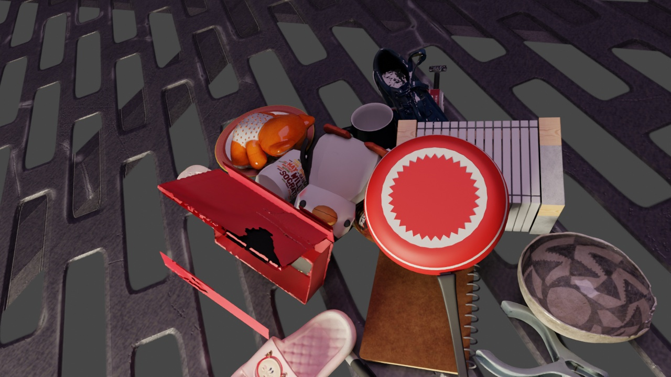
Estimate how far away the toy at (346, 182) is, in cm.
81.5
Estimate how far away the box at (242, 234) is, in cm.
71.8
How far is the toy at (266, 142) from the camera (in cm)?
100.9
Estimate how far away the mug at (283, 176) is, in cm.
91.5
